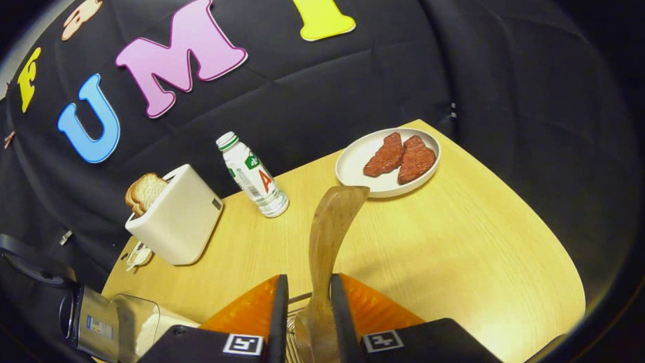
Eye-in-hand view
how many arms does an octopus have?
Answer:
An octopus has eight arms.
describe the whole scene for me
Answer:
A gripper with orange and black fingers is over a light wood table, with a wooden utensil standing upright between its fingers. On the table are a white toaster with bread in it, a white and green bottle, a white plate with two brown pieces that look like meat, and a clear container at the lower left. Behind it is a black cloth-like backdrop with big colorful letters on it.
What depth does the camera see pixel (196, 143) at?
Answer:
I'd estimate 588 mm.
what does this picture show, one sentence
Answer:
A wrist or gripper camera view of a wooden table with a toaster, a bottle, a plate of what looks like meat and a wooden utensil, in front of a black backdrop with colorful letters.
I need to know: is the wooden spoon seen at (326, 249) nearer the camera than pixel (307, 79) is?
Answer:
yes
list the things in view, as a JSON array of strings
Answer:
["white toaster", "bread slices", "white and green bottle", "white plate", "two brown meat-like pieces", "wooden utensil", "clear container with dark handle", "wooden table", "colorful letters", "black backdrop", "orange and black gripper fingers"]
Which sits further from the lens, pixel (396, 324) or the plate seen at (355, 175)?
Answer:
The plate seen at (355, 175) is further away.
